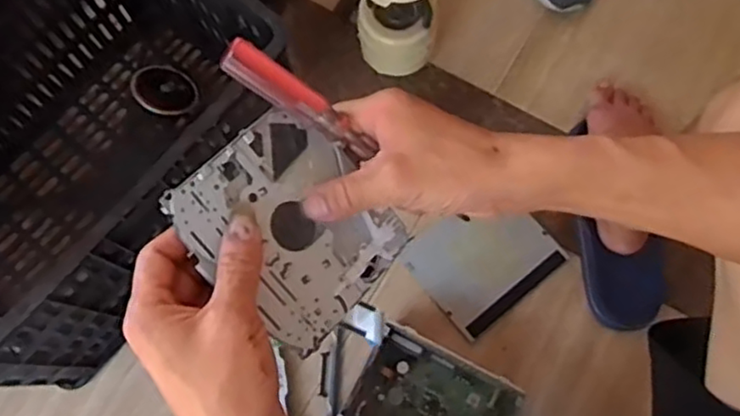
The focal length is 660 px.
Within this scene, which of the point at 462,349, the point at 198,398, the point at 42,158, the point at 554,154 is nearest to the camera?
the point at 198,398

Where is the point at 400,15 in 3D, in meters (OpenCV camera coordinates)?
(0.041, -0.255, 0.877)

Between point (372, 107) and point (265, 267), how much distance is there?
115 millimetres

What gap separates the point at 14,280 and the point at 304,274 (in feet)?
2.13

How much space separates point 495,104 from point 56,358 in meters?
0.65

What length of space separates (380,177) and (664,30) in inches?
30.02

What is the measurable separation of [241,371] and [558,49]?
0.79 metres

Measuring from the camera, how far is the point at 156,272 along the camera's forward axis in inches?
14.35

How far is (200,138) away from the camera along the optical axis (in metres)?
0.66

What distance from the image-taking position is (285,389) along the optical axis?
0.82m

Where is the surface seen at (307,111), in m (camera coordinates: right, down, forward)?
(-0.037, -0.057, 0.392)

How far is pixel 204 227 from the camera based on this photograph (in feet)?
1.22

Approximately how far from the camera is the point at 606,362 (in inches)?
33.72

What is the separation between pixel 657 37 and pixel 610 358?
18.55 inches

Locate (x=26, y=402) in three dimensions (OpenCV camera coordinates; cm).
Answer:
(-44.5, 25.3, 85.6)

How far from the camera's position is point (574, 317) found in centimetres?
87.1

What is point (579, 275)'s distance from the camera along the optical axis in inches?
34.52

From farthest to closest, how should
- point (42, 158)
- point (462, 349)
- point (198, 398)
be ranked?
point (42, 158)
point (462, 349)
point (198, 398)

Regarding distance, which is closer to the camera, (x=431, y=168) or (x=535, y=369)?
(x=431, y=168)

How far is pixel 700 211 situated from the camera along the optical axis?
14.68 inches

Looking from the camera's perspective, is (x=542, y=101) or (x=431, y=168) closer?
(x=431, y=168)

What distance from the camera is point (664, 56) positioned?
961 millimetres

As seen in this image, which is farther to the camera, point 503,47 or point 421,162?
point 503,47
